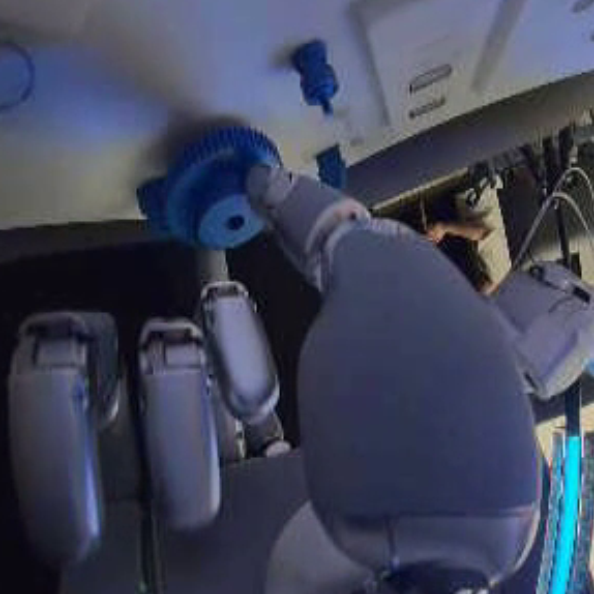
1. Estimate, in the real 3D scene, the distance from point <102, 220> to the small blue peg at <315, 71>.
14.1 cm.
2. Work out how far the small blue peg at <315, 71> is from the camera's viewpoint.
9.1 cm.
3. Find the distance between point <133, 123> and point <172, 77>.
2.4 cm.
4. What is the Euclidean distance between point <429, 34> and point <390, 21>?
2.4 cm.
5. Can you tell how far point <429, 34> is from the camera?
8.5 cm.
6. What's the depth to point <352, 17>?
7.9 cm.
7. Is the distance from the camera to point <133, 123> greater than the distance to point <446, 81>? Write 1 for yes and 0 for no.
0
